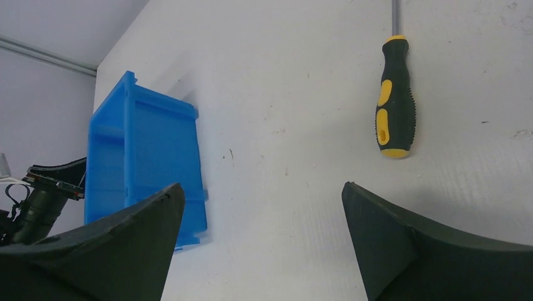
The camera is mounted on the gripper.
Input: What is the lateral distance, with direction, from the gripper tips to the screwdriver located at (395, 103)? In cm, please. Answer in a sentence.
Output: The sideways correction needed to align the end effector with the screwdriver located at (395, 103) is 10.1 cm to the right.
